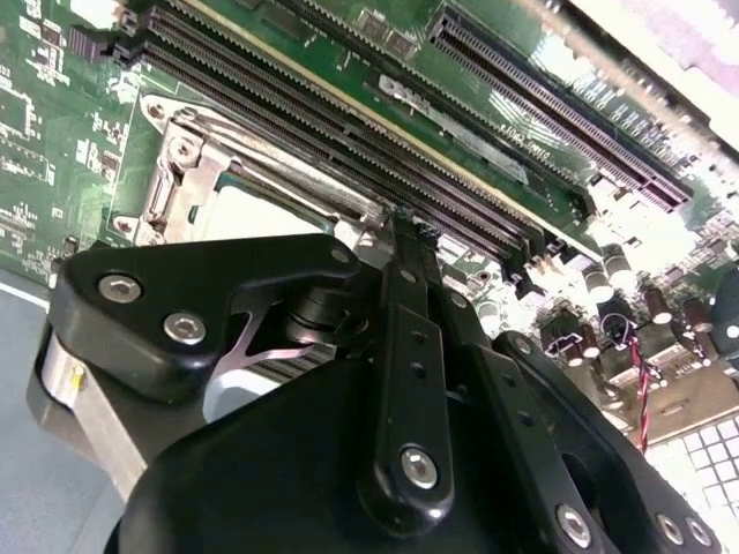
closer one (the surface at column 396, row 87, the surface at column 420, row 157)	The surface at column 396, row 87
closer one (the surface at column 64, row 19, the surface at column 19, row 182)	The surface at column 64, row 19
closer one (the surface at column 186, row 58, the cpu near column 260, row 212)	The surface at column 186, row 58
closer one (the surface at column 216, row 52, the cover near column 173, row 173)	The surface at column 216, row 52
d(the surface at column 19, row 182, the cpu near column 260, row 212)	9.6 cm
the surface at column 373, row 455 distance from viewpoint	6.2 cm
